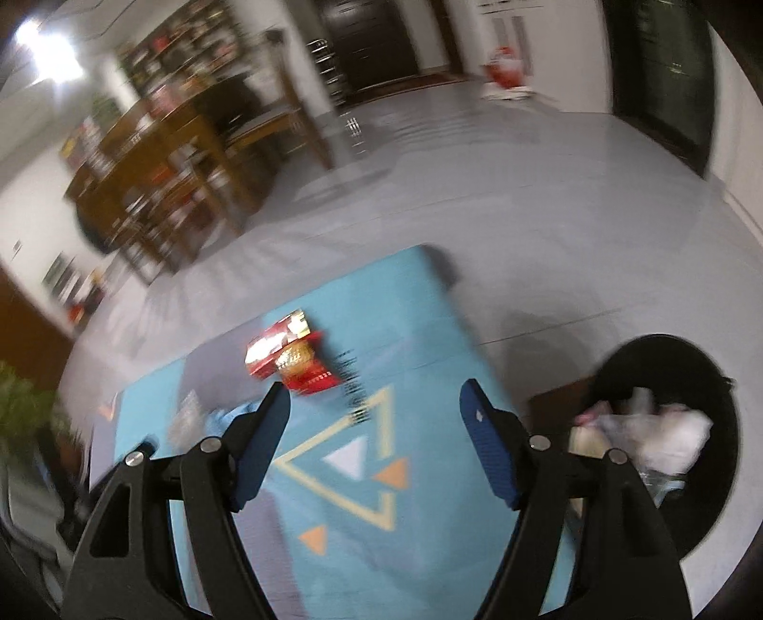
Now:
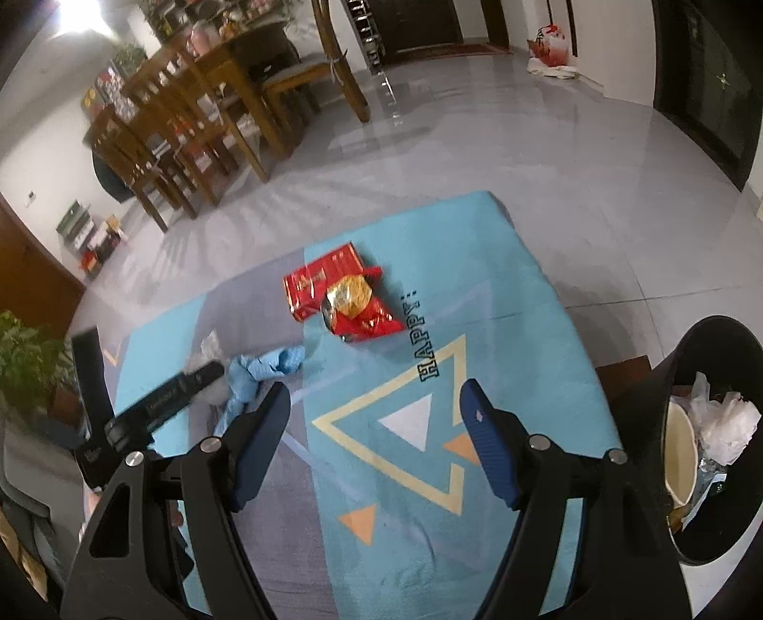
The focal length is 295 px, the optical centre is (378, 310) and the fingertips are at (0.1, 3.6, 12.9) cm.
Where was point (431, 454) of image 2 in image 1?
[366, 483]
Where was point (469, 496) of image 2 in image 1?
[398, 516]
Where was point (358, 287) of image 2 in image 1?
[302, 351]
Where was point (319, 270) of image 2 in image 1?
[274, 335]
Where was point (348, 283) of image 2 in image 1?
[294, 348]
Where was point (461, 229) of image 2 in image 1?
[390, 289]
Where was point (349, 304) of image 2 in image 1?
[295, 366]
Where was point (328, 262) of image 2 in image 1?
[281, 328]
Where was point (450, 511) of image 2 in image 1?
[384, 529]
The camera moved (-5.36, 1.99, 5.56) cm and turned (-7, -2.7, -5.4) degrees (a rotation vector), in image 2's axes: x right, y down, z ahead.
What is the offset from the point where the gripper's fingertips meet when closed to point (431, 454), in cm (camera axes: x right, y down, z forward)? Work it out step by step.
In image 1: (366, 483)
Lens distortion: too large to triangulate
Depth ≈ 20.2 cm
Right of the camera ≈ 4.0 cm
Down from the camera ≈ 11.0 cm
Offset = (right, down, depth) − fingertips = (4.0, 11.0, 20.2) − (0.1, 3.6, 12.9) = (3.9, 7.4, 7.3) cm
Between the fingers? no
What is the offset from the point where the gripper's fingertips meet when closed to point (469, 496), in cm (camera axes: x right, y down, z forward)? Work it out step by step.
In image 1: (398, 516)
Lens distortion: too large to triangulate
Depth ≈ 17.6 cm
Right of the camera ≈ 6.6 cm
Down from the camera ≈ 13.6 cm
Offset = (right, down, depth) − fingertips = (6.6, 13.6, 17.6) − (0.1, 3.6, 12.9) = (6.5, 10.0, 4.7) cm
Between the fingers? no
